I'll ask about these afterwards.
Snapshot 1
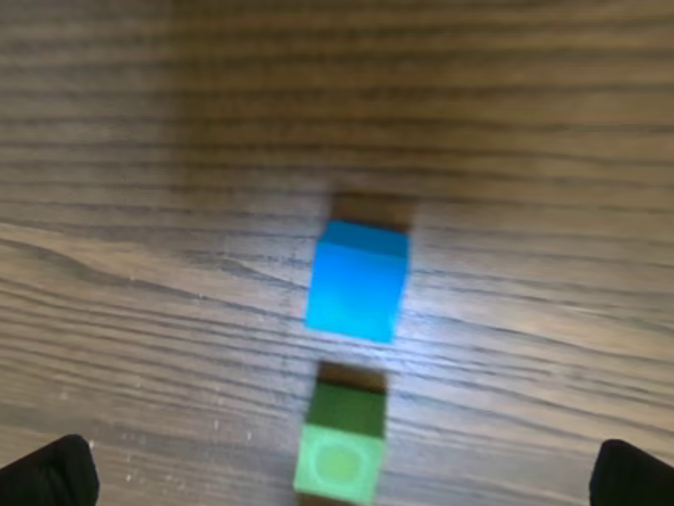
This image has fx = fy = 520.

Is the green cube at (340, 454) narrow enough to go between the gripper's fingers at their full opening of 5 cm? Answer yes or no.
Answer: yes
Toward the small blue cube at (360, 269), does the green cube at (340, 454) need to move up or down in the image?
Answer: up
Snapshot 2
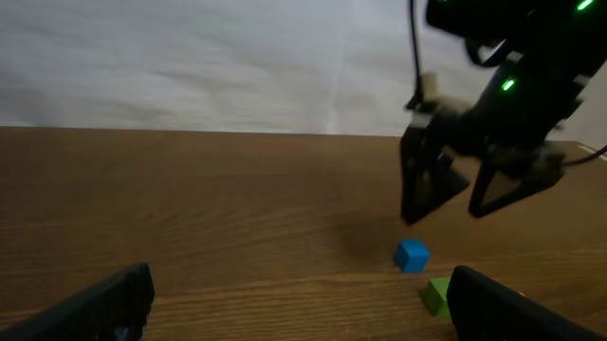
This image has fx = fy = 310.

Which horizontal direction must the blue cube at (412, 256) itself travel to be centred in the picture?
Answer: left
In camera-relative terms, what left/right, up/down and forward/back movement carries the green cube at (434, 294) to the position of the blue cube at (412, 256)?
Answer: left by 0.9 cm, then up by 2.8 cm, then forward by 3.7 cm
